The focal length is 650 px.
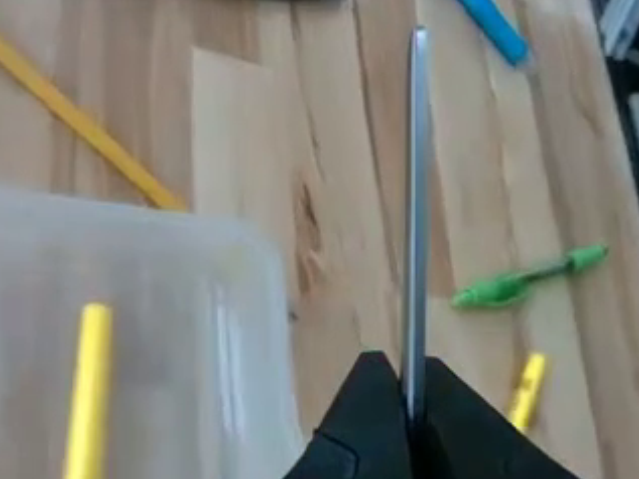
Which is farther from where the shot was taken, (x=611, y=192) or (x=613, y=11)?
(x=613, y=11)

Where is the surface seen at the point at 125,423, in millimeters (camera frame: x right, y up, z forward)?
(-64, -61, 217)

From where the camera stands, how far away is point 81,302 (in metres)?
0.222

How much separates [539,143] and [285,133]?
7.15 inches

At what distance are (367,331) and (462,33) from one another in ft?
0.682

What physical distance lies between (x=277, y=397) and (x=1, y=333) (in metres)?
0.097

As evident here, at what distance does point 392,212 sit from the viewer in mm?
313

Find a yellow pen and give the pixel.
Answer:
[83, 411]

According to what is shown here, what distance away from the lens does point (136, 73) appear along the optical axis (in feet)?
0.873

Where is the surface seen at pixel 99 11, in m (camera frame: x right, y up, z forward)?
(-0.086, 0.090, 0.267)

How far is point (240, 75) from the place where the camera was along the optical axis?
29.4 cm

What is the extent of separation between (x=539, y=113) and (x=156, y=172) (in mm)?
257

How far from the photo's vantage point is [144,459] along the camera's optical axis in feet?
0.707

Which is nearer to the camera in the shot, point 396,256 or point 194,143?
point 194,143

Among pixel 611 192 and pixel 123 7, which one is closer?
pixel 123 7

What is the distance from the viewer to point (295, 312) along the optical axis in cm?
26.6

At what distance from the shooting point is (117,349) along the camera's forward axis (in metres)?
0.224

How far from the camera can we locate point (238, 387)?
241 mm
